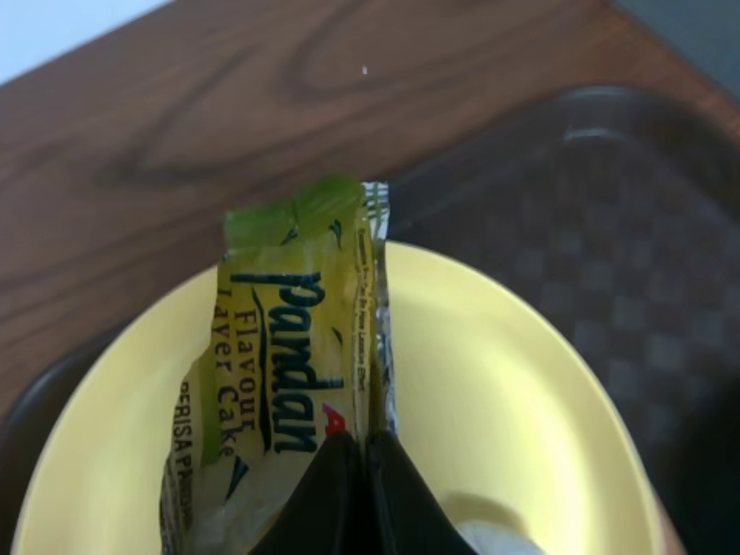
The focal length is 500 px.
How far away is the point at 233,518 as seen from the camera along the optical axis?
0.100 meters

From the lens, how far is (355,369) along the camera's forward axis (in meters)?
0.098

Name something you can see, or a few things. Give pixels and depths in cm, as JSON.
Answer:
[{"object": "yellow plate", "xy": [523, 403], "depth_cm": 16.5}, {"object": "green-and-yellow snack wrapper", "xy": [292, 347], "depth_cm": 10.3}]

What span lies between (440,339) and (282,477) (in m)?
0.089

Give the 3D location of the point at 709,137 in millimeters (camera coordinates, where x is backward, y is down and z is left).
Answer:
(-211, -58, -142)

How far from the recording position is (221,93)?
9.96 inches

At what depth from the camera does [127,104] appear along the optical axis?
256 millimetres

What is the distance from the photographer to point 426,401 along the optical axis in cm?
17.1

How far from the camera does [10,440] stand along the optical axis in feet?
0.595

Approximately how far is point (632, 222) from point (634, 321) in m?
0.041

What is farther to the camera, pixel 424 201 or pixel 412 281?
pixel 424 201

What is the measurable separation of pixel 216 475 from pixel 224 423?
1.1cm

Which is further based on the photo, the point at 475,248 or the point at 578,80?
the point at 578,80

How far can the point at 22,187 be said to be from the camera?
0.786ft

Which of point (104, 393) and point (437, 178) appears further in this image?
point (437, 178)

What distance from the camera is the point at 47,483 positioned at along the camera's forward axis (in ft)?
0.501

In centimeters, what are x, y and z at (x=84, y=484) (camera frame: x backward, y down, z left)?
(-15.8, 6.7, 9.2)

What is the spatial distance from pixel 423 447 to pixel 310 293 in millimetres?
87
